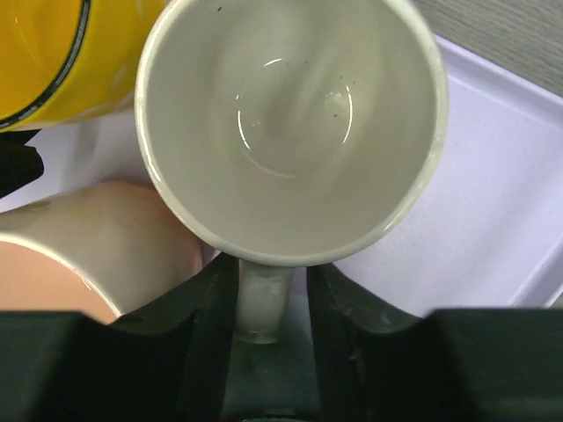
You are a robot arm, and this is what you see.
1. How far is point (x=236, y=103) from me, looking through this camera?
It's roughly 131 millimeters from the lens.
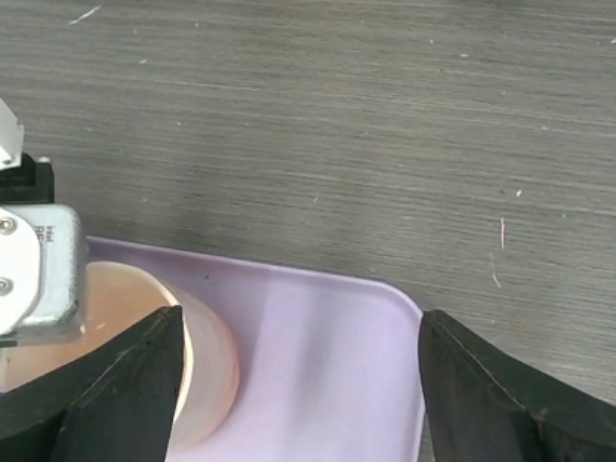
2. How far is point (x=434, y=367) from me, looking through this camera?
It's roughly 130 millimeters from the lens.
